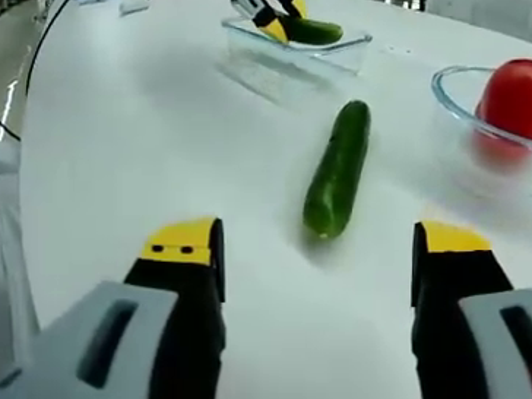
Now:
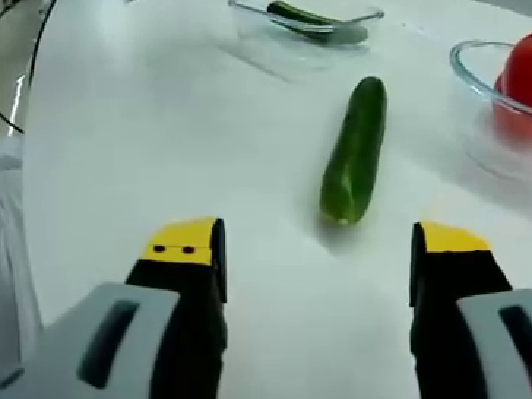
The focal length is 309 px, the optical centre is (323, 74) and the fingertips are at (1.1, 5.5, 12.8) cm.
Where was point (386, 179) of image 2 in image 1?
[366, 196]
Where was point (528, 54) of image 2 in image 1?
[505, 82]
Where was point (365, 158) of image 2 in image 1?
[347, 177]
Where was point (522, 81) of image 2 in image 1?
[499, 107]
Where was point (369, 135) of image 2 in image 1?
[351, 155]
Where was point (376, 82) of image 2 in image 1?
[361, 105]
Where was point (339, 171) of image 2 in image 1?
[322, 189]
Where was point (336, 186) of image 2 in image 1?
[318, 203]
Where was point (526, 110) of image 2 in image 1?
[503, 135]
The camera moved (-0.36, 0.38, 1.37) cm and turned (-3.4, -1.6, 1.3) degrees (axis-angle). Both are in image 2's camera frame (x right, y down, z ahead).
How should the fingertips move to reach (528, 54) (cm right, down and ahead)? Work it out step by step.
Same point in image 1: (505, 82)
Lens distortion: too large to triangulate
Estimated depth ≈ 18.0 cm
Right of the camera ≈ 14.2 cm
Down from the camera ≈ -1.4 cm
Offset = (right, down, depth) - fingertips = (14.2, -1.4, 18.0) - (1.1, 5.5, 12.8) = (13.1, -6.9, 5.2) cm
Would the fingertips close on that exact spot? no
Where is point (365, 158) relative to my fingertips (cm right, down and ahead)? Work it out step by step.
Same point in image 1: (347, 177)
Lens distortion: small
Without the rotation = (347, 177) rotated by (3.4, 1.6, -1.3) degrees = (357, 157)
Parallax in x = 357 - 365 = -8 px, too small to triangulate
Estimated depth ≈ 18.3 cm
Right of the camera ≈ 2.6 cm
Down from the camera ≈ 5.1 cm
Offset = (right, down, depth) - fingertips = (2.6, 5.1, 18.3) - (1.1, 5.5, 12.8) = (1.5, -0.4, 5.5) cm
Would the fingertips close on that exact spot? no
